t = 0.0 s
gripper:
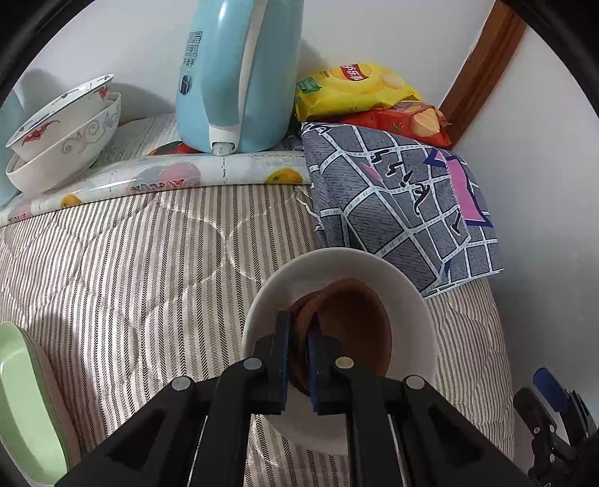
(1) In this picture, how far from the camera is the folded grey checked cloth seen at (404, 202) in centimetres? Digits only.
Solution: 20.6
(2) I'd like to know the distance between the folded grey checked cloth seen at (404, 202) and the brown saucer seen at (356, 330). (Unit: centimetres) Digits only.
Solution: 14.4
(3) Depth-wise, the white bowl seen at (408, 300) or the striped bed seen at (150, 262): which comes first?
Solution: white bowl
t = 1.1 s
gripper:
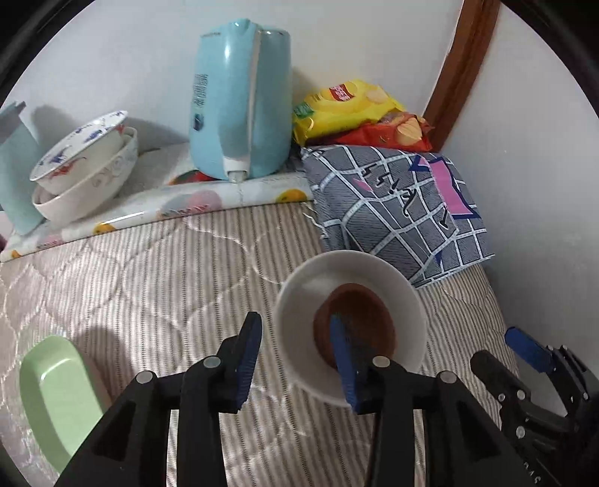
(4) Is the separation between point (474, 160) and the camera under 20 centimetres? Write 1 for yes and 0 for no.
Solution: 0
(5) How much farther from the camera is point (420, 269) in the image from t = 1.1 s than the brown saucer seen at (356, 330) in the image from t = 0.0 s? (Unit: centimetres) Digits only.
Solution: 5.3
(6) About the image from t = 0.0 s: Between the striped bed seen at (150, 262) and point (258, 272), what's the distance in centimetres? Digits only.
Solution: 9.5
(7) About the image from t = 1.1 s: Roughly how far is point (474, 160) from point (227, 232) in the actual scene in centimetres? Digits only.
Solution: 51.0
